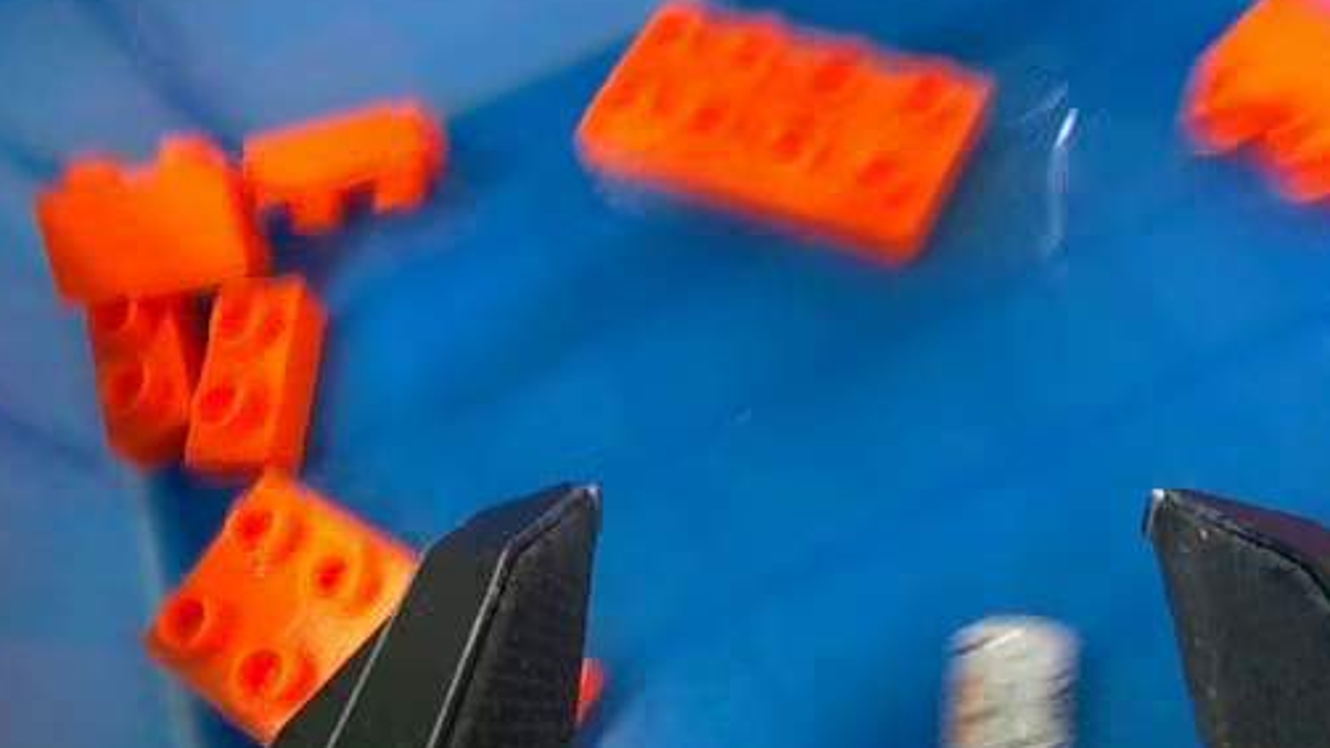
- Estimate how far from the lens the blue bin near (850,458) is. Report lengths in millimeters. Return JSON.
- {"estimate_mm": 163}
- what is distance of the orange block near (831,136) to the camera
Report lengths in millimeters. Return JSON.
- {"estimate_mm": 176}
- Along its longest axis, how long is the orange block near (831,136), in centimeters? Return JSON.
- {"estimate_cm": 6.3}
